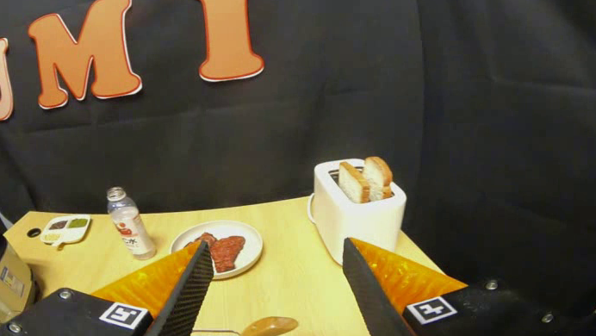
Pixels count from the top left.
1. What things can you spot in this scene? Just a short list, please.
Toaster, bread, plate, meat, bottle, letters, gripper
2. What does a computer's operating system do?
It manages the computer's hardware and lets other programs run.
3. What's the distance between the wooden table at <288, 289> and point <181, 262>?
roughly 39.3 cm
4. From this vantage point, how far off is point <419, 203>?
roughly 88.2 cm
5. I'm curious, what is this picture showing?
A robot gripper with orange fingers reaches over a light wooden table set with food and a kitchen appliance, in front of a dark cloth backdrop.
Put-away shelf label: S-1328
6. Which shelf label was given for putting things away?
S-1328
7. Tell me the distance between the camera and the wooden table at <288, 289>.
roughly 45.5 cm
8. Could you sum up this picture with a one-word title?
Breakfast
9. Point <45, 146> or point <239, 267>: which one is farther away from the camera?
point <45, 146>
